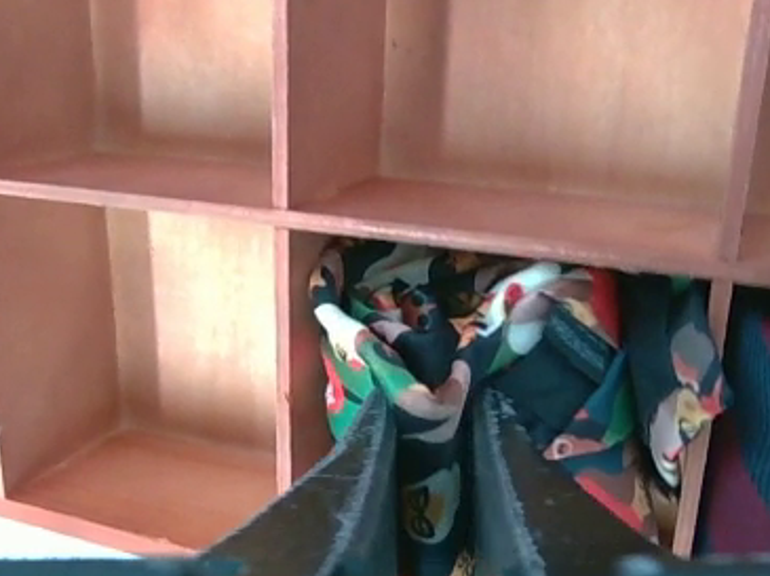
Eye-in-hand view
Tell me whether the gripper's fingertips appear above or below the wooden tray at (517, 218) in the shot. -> Below.
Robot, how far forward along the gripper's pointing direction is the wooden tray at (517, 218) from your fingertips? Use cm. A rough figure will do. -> Approx. 4 cm.
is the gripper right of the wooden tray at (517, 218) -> No.
